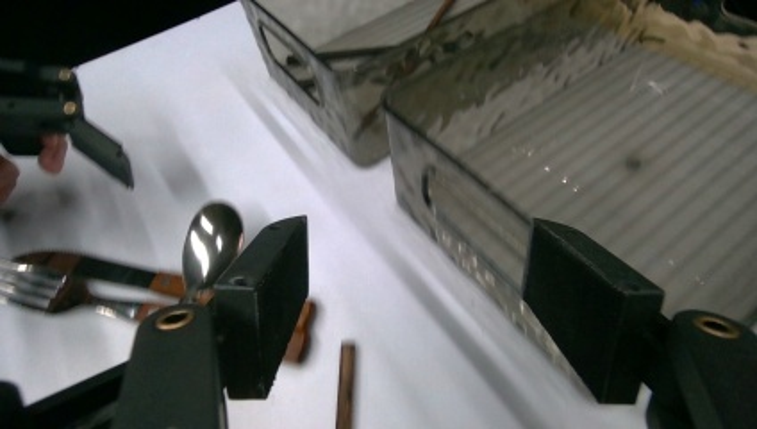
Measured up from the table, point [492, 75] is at 1.9 inches.
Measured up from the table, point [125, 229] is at 0.0 inches.
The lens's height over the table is 7.6 inches.
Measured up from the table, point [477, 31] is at 2.4 inches.
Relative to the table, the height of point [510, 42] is 2.5 inches.
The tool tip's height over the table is 3.8 inches.
